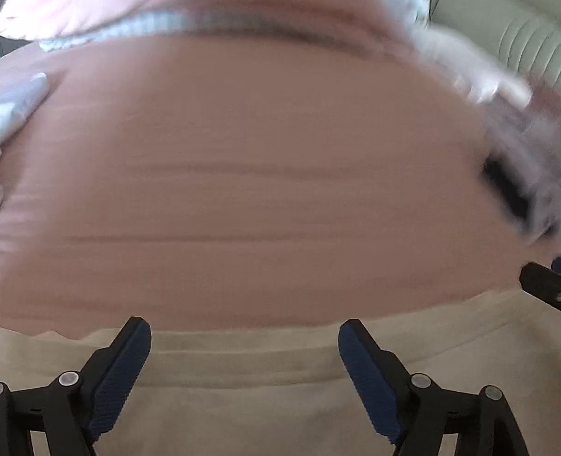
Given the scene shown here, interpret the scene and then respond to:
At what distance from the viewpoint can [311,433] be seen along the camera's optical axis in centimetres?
10.6

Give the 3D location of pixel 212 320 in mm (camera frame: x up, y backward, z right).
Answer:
(-46, -134, -34)

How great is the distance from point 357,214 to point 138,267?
0.146m

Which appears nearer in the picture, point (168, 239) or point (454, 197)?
point (168, 239)

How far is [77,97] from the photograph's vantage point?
10.60 inches

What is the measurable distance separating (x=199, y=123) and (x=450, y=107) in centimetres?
41.4

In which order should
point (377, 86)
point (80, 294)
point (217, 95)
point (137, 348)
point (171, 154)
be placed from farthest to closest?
point (377, 86), point (217, 95), point (171, 154), point (80, 294), point (137, 348)

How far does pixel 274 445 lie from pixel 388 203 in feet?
0.590

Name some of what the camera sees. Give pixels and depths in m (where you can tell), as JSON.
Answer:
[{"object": "cream garment", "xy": [247, 413], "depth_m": 0.108}, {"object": "pink bed sheet", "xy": [237, 187], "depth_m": 0.195}, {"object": "grey ribbed headboard", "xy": [548, 66]}]

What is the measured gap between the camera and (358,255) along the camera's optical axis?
17.4cm

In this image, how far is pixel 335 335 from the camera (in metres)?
0.139

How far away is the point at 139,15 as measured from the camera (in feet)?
1.283

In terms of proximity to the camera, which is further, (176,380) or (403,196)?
(403,196)

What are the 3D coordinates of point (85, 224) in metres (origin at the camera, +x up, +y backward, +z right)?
(0.004, -0.157, -0.129)

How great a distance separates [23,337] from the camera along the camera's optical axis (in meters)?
0.101

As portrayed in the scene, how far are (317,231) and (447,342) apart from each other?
4.36 inches

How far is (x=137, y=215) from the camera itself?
16.8 cm

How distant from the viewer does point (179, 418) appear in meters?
0.100
